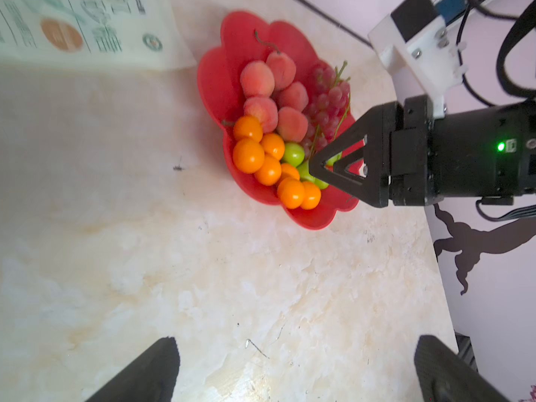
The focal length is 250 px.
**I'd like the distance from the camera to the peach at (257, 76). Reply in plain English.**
From the lens, the peach at (257, 76) is about 29.3 centimetres away.

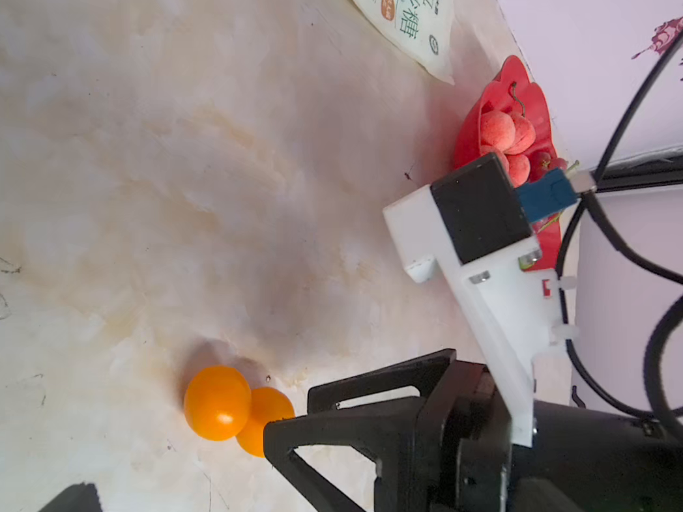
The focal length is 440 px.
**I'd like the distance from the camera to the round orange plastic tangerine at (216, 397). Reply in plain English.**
From the lens, the round orange plastic tangerine at (216, 397) is about 20.0 centimetres away.

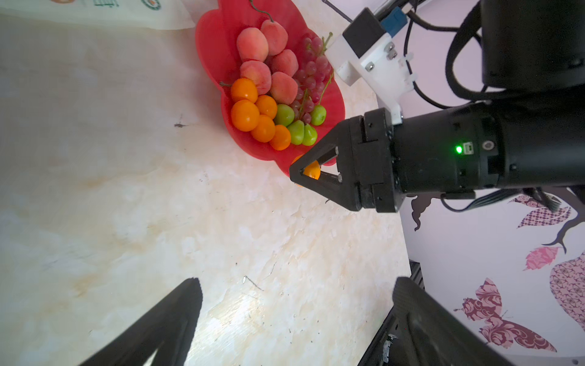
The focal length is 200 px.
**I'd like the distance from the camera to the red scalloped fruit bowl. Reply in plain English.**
From the lens, the red scalloped fruit bowl is about 22.9 centimetres away.

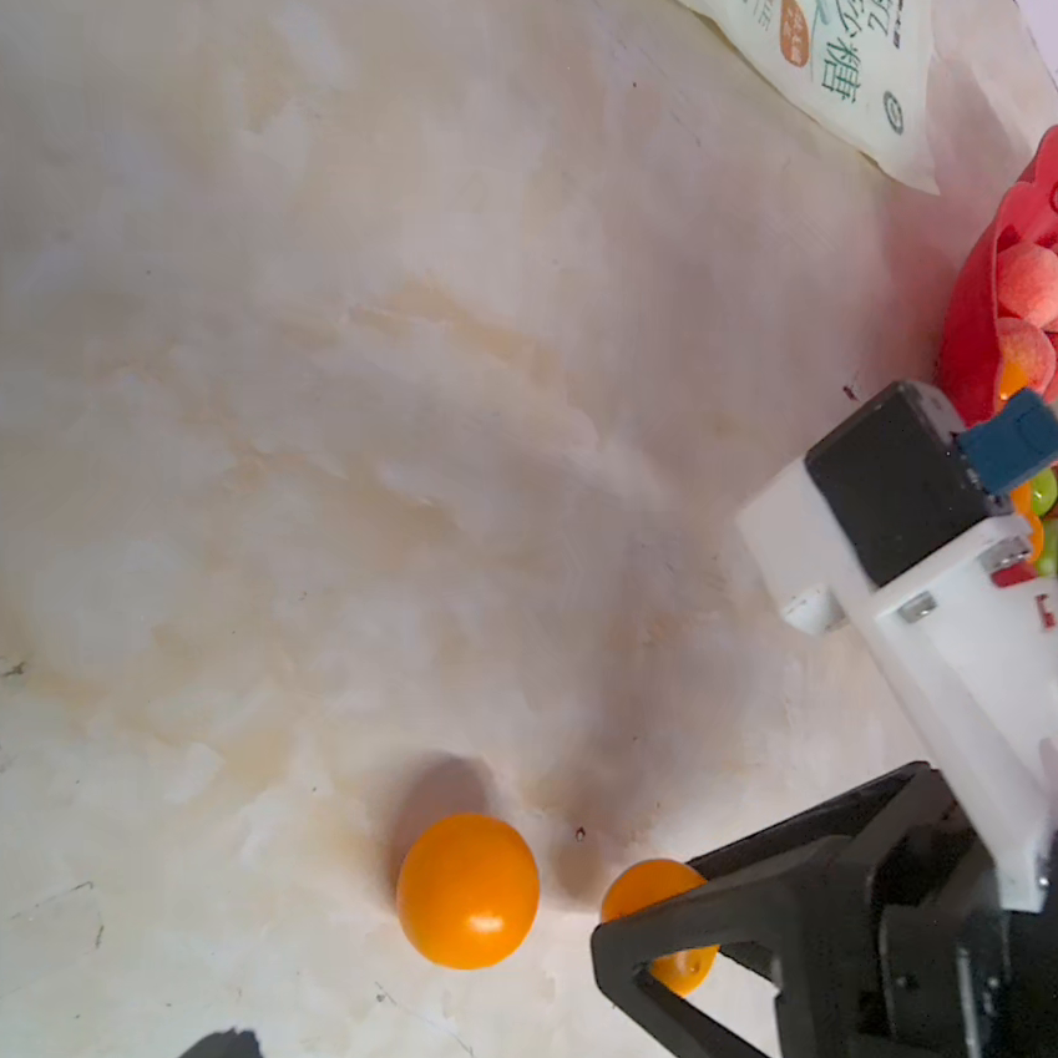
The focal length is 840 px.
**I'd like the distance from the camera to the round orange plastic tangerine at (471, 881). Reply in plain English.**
From the lens, the round orange plastic tangerine at (471, 881) is about 18.6 centimetres away.

